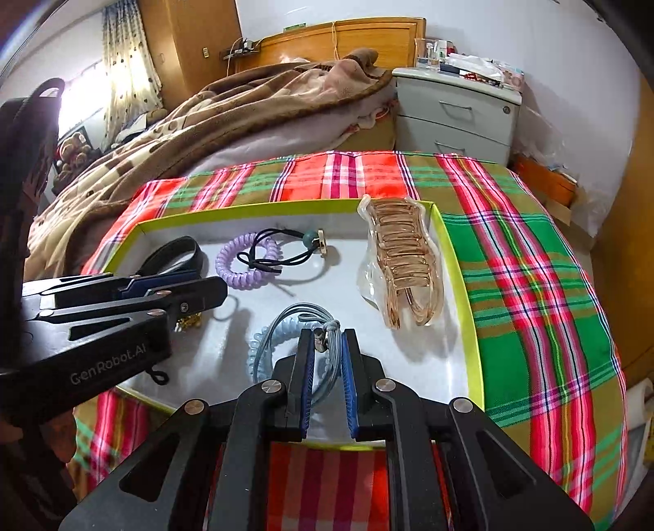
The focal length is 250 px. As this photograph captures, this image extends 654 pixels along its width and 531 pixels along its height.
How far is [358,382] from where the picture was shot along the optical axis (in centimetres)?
7.8

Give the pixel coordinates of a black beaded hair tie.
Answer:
(282, 249)

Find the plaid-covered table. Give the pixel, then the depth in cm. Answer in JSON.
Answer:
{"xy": [531, 266], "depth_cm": 15.2}

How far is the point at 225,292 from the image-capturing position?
5.86 inches

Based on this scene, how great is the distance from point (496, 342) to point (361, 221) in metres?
0.125

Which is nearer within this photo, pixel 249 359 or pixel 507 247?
pixel 249 359

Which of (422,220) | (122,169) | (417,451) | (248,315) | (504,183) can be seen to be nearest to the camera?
(417,451)

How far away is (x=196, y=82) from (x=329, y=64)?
1210 millimetres

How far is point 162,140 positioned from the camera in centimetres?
61.4

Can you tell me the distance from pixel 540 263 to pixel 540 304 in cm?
4.3

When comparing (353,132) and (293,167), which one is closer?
(293,167)

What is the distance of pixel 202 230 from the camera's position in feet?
0.660

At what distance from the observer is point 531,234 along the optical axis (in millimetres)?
172

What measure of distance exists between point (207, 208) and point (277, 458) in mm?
245

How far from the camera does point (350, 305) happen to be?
0.154 metres

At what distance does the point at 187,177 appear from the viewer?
0.310 metres

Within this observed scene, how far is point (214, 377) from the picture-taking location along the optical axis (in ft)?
0.429

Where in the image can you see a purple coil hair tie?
(225,266)

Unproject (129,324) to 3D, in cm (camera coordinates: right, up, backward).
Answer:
(-6.6, -1.7, -6.5)

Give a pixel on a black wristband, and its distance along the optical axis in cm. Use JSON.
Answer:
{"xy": [172, 253], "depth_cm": 20.0}

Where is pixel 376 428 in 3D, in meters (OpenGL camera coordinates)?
(0.015, -0.044, -0.062)
